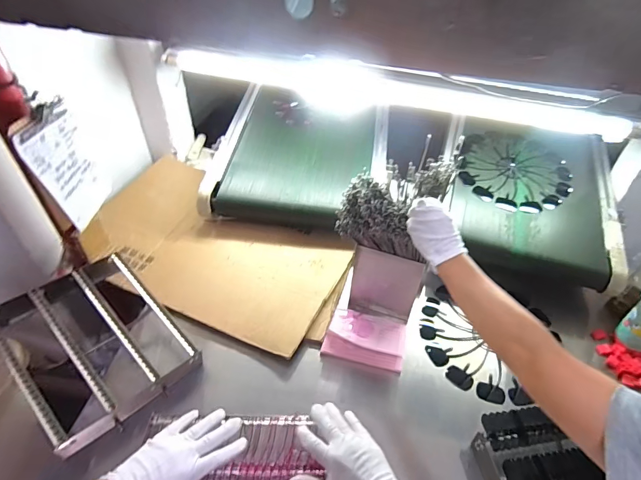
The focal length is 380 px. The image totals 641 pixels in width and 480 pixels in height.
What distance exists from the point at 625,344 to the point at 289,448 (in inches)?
31.12

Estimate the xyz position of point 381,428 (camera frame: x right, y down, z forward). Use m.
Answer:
(0.182, 0.554, 1.109)

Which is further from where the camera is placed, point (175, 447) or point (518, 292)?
point (518, 292)

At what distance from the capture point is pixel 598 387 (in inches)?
15.14

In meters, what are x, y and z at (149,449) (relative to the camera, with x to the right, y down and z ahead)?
(-0.232, 0.289, 0.555)

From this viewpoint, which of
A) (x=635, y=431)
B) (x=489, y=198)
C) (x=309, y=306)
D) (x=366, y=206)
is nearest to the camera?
(x=635, y=431)

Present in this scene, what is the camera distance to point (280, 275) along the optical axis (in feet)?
3.131

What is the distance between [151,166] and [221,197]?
12.63 inches

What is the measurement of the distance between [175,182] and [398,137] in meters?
0.698

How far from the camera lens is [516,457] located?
0.591m

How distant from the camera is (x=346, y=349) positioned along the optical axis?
2.664ft

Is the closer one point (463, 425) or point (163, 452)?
point (163, 452)

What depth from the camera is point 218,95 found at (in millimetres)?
1249

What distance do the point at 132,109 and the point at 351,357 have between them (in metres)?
0.894

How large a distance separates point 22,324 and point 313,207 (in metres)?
0.648

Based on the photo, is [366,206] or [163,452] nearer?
[163,452]

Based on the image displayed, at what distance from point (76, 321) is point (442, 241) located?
99.2 centimetres

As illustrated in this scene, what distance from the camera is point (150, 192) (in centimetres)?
114.9

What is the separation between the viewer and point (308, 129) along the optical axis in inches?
46.95

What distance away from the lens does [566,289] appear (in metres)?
1.079

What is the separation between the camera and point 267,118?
1.235 m

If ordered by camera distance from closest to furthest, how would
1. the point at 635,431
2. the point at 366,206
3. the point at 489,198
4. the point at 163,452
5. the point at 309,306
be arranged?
the point at 635,431
the point at 163,452
the point at 366,206
the point at 309,306
the point at 489,198

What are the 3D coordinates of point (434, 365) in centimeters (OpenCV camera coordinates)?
(24.6, 26.9, 79.7)
